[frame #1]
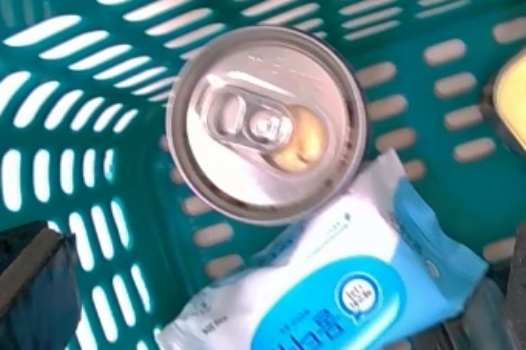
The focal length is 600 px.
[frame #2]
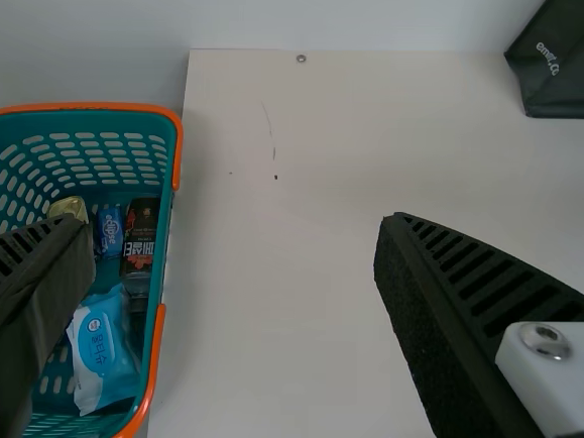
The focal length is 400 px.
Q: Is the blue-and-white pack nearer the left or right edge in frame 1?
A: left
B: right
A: B: right
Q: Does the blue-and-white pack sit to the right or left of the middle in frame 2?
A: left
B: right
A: A: left
